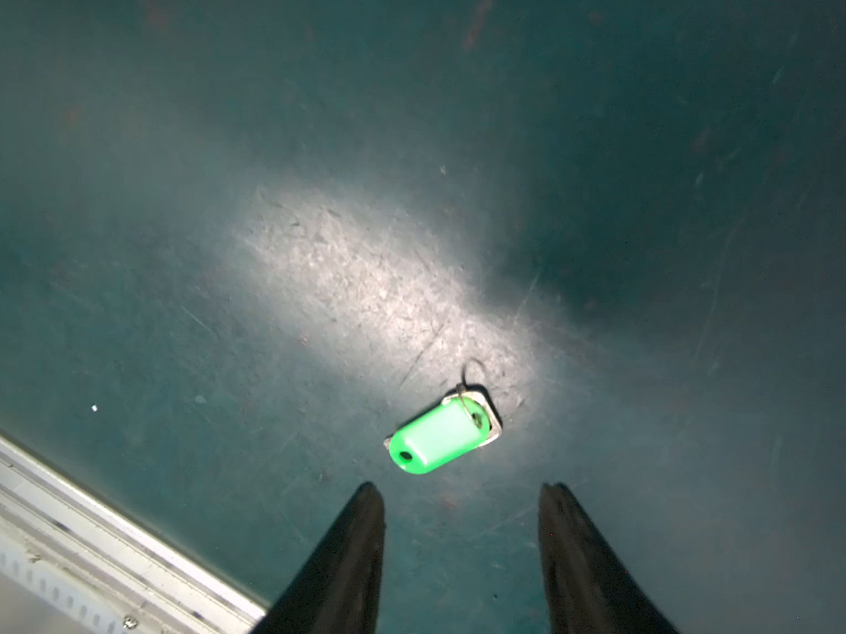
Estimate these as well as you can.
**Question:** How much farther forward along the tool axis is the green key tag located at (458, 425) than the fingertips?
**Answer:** about 5.1 centimetres

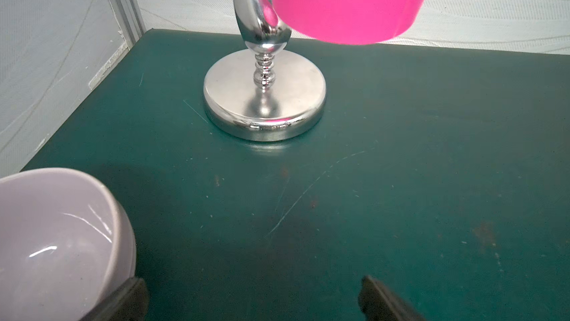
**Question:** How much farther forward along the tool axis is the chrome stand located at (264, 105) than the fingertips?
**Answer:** about 17.4 centimetres

